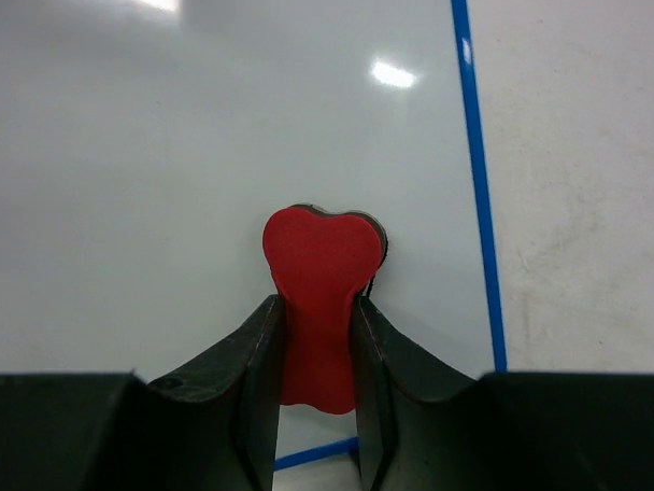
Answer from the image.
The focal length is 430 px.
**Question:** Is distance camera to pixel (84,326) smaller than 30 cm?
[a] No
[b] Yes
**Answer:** b

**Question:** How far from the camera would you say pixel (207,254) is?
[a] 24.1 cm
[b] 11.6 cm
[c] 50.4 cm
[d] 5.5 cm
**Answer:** a

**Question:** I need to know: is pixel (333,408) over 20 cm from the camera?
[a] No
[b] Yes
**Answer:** a

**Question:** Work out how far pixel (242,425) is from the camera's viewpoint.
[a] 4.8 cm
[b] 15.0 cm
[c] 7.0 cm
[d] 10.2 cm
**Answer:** c

